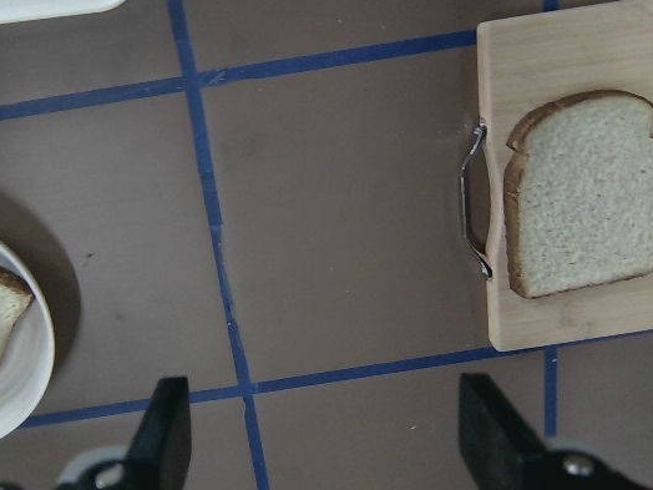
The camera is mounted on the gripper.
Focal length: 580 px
Operator: To head to the plate located at (11, 395), should the bread located at (585, 177) move down or up in the image?
A: up
B: down
Robot: B
Operator: Horizontal direction for moving the plate located at (11, 395) to the bread located at (585, 177)? (left/right)
A: left
B: right
Robot: B
Operator: Will moving the gripper forward by 0.1m undershoot the plate located at (11, 395) at the fingertips?
A: Yes
B: No
Robot: A
